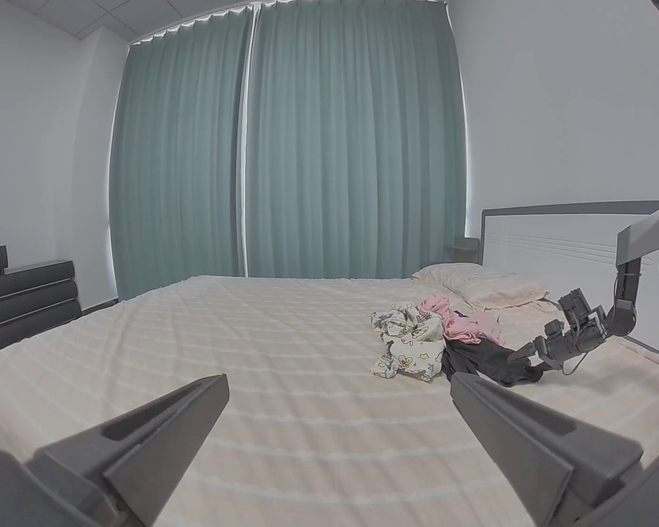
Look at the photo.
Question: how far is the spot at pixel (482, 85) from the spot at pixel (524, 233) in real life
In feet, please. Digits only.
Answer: 3.7

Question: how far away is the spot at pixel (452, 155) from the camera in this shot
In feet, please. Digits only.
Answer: 5.6

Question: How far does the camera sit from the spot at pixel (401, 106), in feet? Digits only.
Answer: 5.5

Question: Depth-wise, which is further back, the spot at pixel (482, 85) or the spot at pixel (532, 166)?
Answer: spot at pixel (482, 85)

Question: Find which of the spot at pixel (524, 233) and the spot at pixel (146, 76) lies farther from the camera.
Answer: spot at pixel (146, 76)

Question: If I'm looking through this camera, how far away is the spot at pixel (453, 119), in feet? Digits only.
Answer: 5.4

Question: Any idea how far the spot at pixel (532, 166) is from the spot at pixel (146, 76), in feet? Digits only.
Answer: 10.9

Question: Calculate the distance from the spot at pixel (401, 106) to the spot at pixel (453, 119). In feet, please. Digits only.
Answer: 1.4

